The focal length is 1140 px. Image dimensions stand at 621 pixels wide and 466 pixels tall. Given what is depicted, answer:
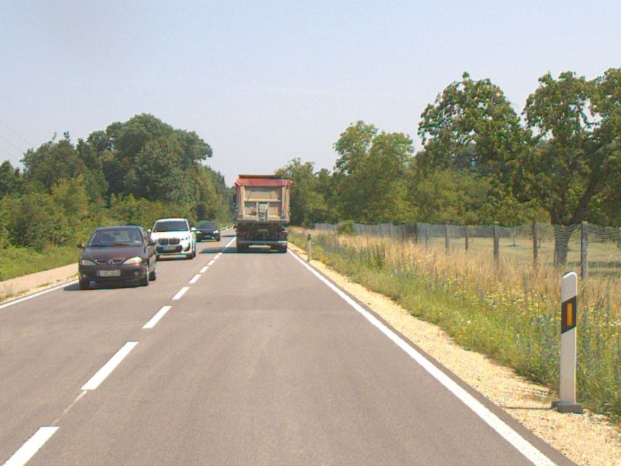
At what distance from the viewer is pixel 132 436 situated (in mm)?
8143

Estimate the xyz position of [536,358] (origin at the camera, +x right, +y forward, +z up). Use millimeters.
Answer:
(2439, 12427, -1296)

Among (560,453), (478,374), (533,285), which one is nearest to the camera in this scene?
(560,453)

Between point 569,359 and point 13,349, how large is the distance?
293 inches

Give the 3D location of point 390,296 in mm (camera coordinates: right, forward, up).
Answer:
(1740, 25003, -1327)

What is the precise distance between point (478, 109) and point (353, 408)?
117 ft

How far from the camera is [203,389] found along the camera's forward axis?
10.4 m

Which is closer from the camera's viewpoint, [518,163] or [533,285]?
[533,285]

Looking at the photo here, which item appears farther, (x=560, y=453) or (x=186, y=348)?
(x=186, y=348)

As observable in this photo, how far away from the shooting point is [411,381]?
36.2 feet

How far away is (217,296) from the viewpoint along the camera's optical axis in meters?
23.2

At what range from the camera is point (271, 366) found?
40.0ft

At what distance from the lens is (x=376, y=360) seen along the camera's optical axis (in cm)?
1280

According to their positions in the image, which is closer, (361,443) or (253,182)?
(361,443)

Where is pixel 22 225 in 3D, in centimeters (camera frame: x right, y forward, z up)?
(-1268, 4993, 33)

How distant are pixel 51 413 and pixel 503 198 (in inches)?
1300

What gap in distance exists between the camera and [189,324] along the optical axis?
16862mm

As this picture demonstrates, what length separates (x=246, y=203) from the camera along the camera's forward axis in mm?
53473

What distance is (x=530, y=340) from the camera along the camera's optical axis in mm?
12958

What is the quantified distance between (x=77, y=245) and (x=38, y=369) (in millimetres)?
49684

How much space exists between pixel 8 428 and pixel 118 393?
181 centimetres

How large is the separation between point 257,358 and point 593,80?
106 feet

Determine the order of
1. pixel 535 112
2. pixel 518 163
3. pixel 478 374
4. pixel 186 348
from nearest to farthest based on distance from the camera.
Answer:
pixel 478 374
pixel 186 348
pixel 518 163
pixel 535 112
